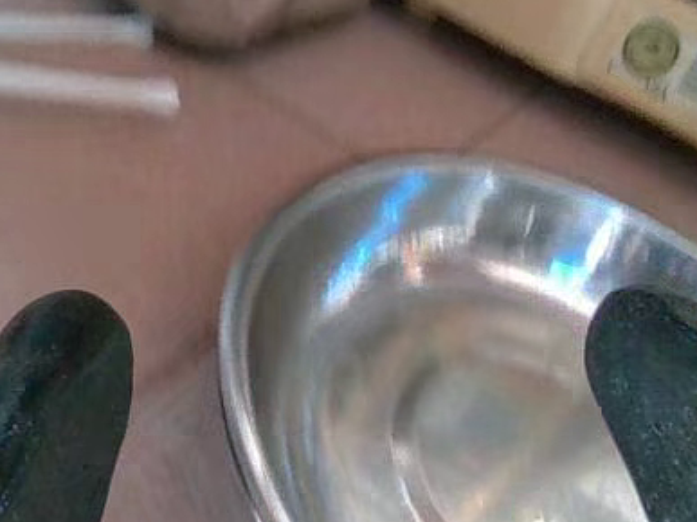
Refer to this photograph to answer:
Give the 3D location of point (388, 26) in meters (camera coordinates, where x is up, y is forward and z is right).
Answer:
(0.103, 0.321, 0.017)

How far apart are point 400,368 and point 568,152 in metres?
0.152

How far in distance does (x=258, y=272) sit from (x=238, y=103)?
0.344 feet

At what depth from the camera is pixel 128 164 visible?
208 millimetres

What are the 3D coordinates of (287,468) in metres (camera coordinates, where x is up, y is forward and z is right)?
(-0.044, 0.150, -0.013)

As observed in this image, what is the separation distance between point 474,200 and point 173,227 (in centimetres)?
8.3

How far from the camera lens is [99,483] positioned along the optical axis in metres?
0.086

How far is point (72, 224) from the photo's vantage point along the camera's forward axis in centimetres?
18.5

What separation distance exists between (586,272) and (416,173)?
0.057 metres

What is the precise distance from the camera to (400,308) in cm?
19.3

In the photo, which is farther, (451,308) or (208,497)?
(451,308)

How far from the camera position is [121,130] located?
21.7cm

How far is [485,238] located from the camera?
0.680ft

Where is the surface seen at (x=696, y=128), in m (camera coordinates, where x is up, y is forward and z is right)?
(0.049, 0.276, 0.130)

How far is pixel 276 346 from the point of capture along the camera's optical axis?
0.545ft

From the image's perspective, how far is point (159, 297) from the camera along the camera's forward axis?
177mm

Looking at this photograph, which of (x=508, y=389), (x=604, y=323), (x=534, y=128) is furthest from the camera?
(x=534, y=128)

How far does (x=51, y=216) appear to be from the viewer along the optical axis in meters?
0.184

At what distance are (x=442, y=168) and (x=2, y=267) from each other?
0.374 ft

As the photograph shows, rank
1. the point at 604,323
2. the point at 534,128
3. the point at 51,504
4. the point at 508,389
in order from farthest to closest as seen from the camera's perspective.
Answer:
the point at 534,128 > the point at 508,389 > the point at 604,323 > the point at 51,504

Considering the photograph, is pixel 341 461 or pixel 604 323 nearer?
pixel 604 323

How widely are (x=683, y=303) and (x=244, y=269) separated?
9.3cm
